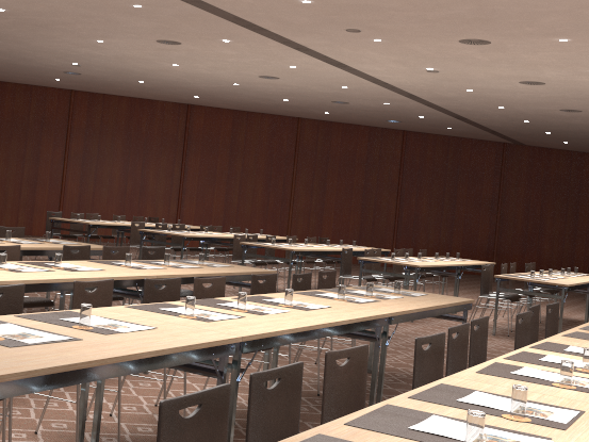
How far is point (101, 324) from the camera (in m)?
4.75
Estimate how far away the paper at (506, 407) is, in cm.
365.6
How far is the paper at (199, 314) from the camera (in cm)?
554.5
